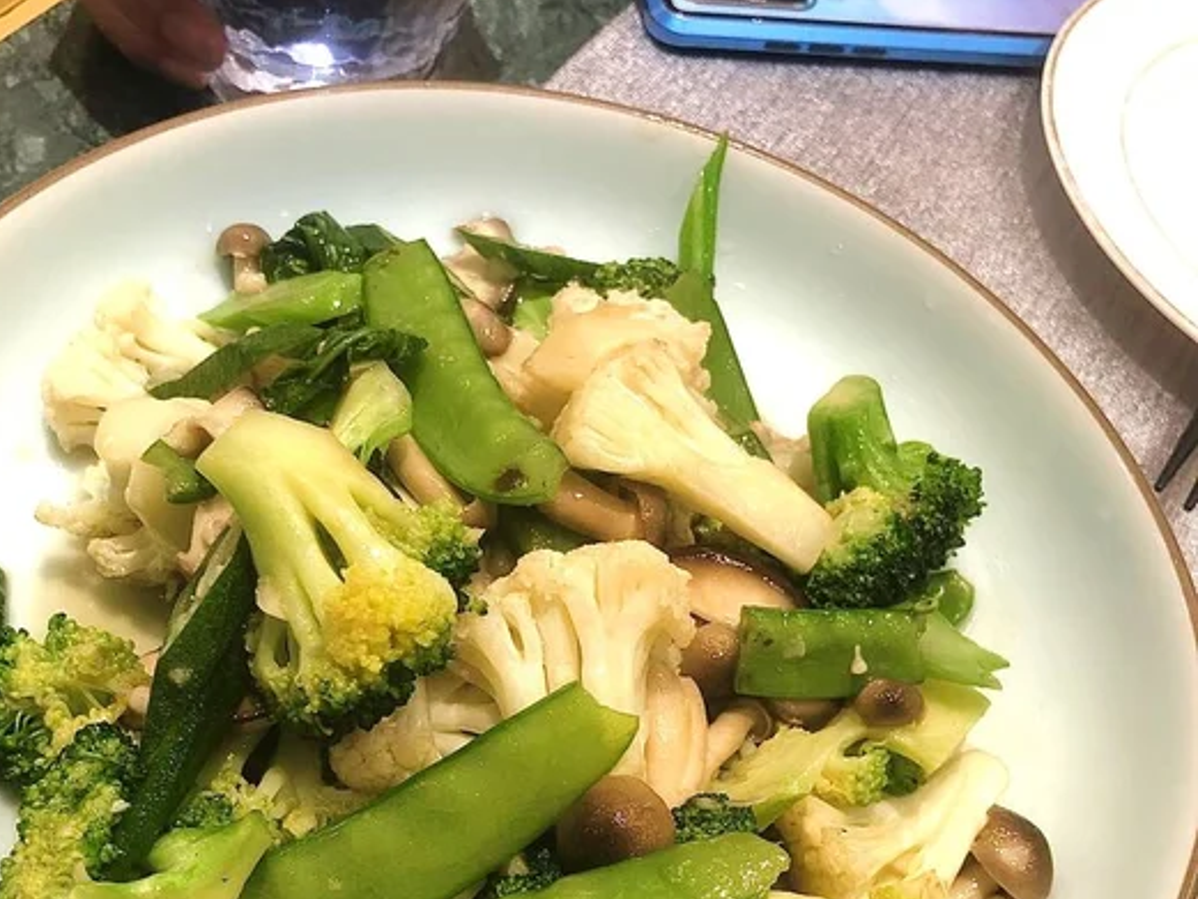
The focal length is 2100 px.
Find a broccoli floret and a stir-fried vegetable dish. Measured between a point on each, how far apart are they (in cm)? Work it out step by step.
Broccoli floret: at (336, 573), depth ≈ 38.2 cm
Stir-fried vegetable dish: at (479, 697), depth ≈ 40.8 cm
Difference in the image plane ≈ 3.4 cm
Depth difference = 40.8 - 38.2 = 2.6 cm
Distance = √(difference in the image plane² + depth difference²) = √(3.4² + 2.6²) = 4.3 cm
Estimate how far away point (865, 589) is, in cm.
43.1
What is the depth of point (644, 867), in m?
0.38
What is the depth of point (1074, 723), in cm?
45.4
